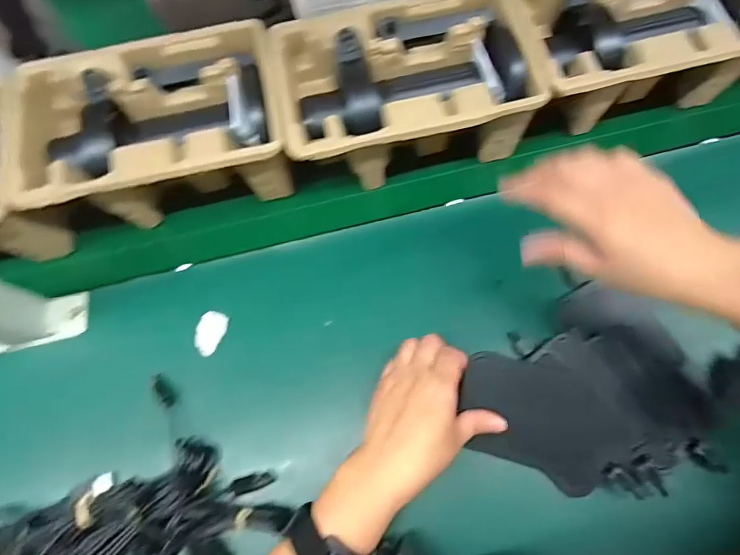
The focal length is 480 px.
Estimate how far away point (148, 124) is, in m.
0.410
